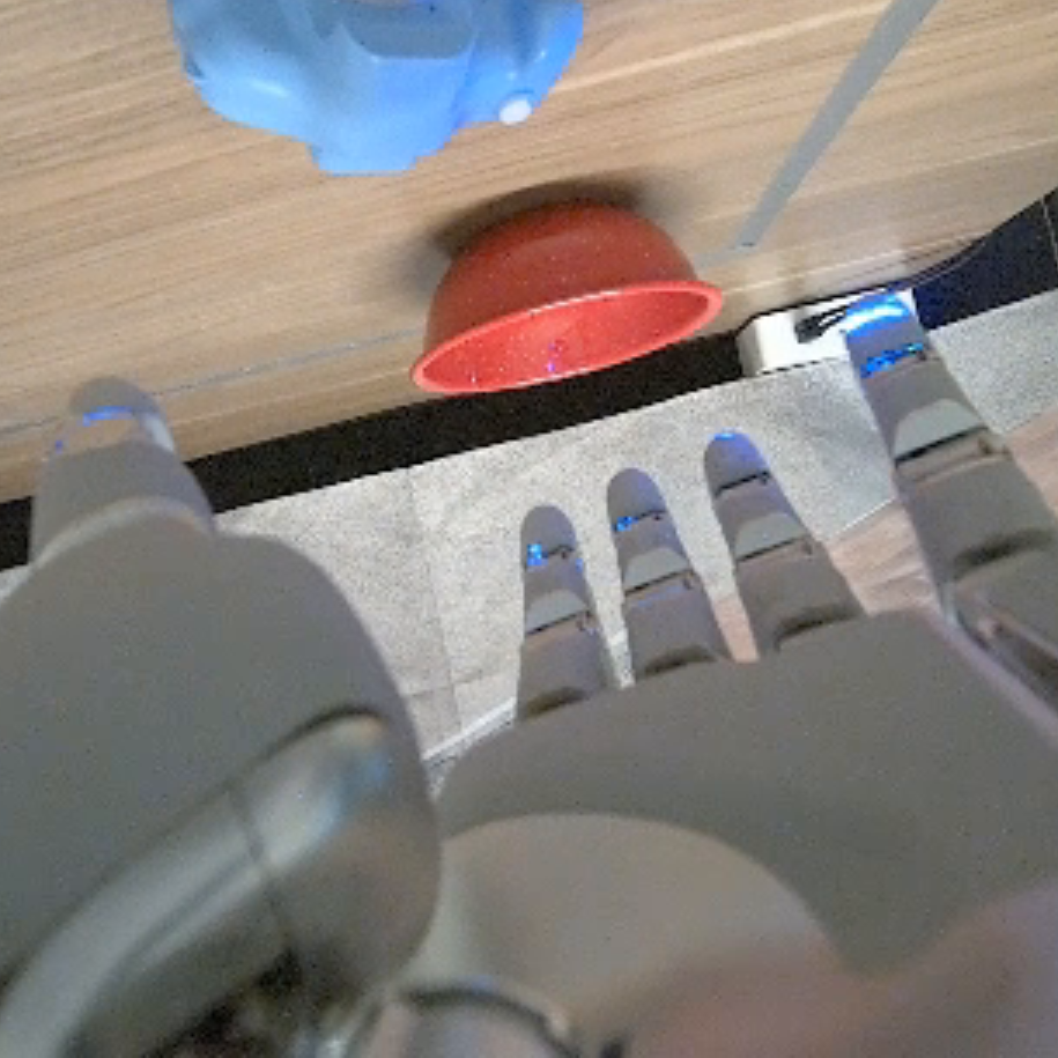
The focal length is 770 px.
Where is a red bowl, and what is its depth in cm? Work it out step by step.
Location: (567, 293)
Endpoints: (429, 324), (684, 260)
Size in the image = sqrt((684 - 429)^2 + (324 - 260)^2) = 263 px
Actual size: about 11.9 cm
Distance from the camera = focal length * actual size / size in the image = 770 * 11.9 / 263 = 34.8 cm
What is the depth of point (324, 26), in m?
0.14
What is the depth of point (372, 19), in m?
0.14
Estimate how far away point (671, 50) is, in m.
0.26
